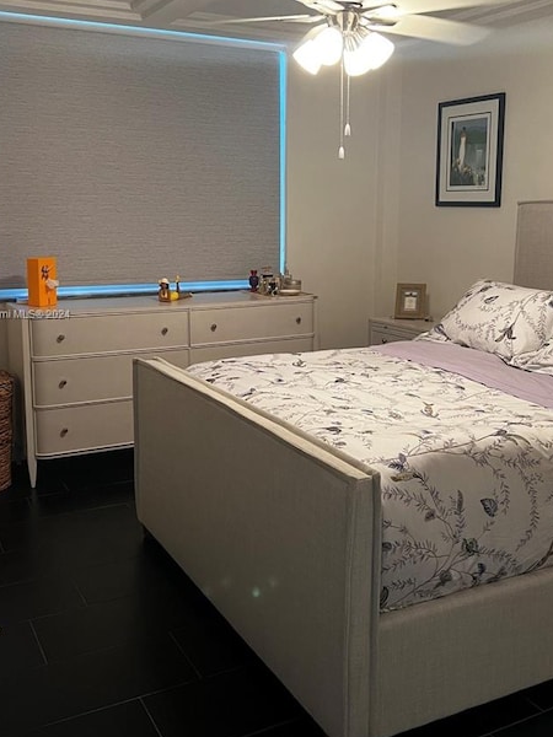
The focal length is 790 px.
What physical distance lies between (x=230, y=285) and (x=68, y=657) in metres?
2.73

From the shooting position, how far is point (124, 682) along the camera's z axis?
251 centimetres

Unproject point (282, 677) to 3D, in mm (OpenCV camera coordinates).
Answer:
(17, 881, 2330)

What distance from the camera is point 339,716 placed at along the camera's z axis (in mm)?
2041

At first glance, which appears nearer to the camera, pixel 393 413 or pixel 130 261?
pixel 393 413

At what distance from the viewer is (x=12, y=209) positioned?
423 cm

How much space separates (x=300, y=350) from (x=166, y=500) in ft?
5.80

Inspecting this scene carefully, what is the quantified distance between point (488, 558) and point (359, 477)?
52 cm

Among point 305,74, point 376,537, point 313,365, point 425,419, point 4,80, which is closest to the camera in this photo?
point 376,537

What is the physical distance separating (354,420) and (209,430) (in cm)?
52

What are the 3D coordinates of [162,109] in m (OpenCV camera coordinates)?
(-0.65, -1.49, 4.49)

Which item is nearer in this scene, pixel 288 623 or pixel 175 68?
pixel 288 623

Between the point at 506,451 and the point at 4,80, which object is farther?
the point at 4,80

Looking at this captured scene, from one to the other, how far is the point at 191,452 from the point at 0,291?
6.44 ft

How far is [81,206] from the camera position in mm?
4391

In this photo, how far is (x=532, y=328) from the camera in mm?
3423

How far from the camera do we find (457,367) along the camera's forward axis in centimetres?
329

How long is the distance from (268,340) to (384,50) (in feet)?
7.37

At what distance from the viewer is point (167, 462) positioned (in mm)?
3114

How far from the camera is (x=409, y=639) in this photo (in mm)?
2072

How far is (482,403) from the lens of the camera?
2759 millimetres

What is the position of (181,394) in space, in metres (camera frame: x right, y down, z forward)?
(-0.35, 0.10, 2.96)

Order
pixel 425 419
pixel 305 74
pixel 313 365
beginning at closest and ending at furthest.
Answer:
1. pixel 425 419
2. pixel 313 365
3. pixel 305 74
